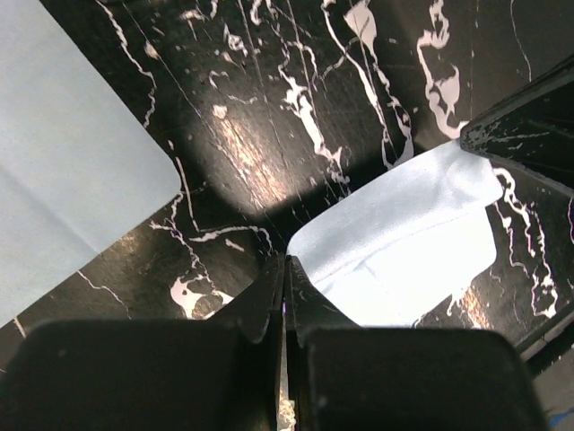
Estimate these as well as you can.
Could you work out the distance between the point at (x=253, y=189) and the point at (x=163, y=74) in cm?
6.4
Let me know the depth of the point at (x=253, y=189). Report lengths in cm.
17.2
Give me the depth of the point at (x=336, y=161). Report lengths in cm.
18.1
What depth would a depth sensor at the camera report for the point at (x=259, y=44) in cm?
15.5
